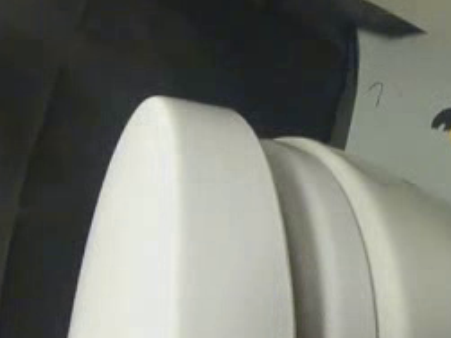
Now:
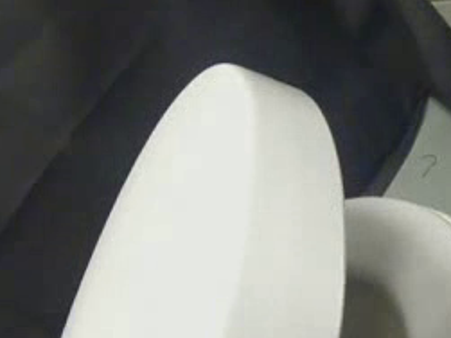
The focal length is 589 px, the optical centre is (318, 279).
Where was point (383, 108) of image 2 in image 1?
[324, 56]
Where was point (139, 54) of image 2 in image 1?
[52, 100]
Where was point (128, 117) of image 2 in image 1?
[68, 160]
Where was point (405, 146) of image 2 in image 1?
[351, 85]
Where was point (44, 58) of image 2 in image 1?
out of view
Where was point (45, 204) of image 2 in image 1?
[30, 268]
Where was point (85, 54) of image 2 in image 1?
[1, 118]
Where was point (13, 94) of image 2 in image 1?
out of view
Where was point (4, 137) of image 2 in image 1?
out of view
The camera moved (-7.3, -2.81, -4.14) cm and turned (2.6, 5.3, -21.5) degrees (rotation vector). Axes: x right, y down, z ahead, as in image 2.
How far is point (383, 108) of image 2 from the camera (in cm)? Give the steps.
Match in image 1: (324, 56)
Lens distortion: too large to triangulate
Depth by eye ≈ 109.1 cm
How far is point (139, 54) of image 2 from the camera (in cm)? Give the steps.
Match in image 1: (52, 100)
Lens distortion: too large to triangulate
Depth by eye ≈ 87.8 cm
